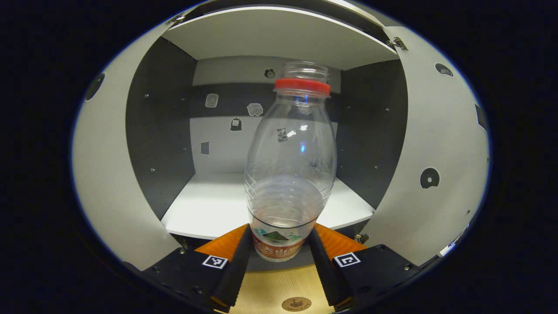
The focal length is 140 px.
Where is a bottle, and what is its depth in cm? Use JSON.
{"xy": [291, 162], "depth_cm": 7.1}
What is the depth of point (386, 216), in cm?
21.0
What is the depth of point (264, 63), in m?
0.326
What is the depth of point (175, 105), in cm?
25.0
